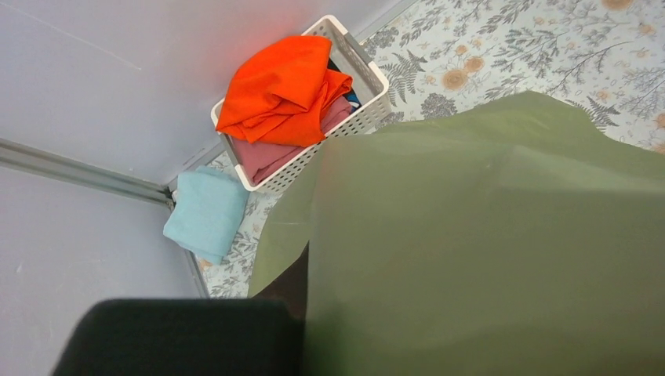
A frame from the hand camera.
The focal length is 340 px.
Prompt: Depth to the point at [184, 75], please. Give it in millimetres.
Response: approx. 570 millimetres

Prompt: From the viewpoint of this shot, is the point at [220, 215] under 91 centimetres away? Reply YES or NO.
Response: YES

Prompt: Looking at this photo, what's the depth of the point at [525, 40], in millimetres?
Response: approx. 556 millimetres

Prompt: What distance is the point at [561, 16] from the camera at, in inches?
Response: approx. 21.4 inches

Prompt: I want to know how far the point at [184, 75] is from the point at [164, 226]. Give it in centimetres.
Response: approx. 30.6 centimetres

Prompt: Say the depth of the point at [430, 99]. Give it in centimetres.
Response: approx. 59.1 centimetres

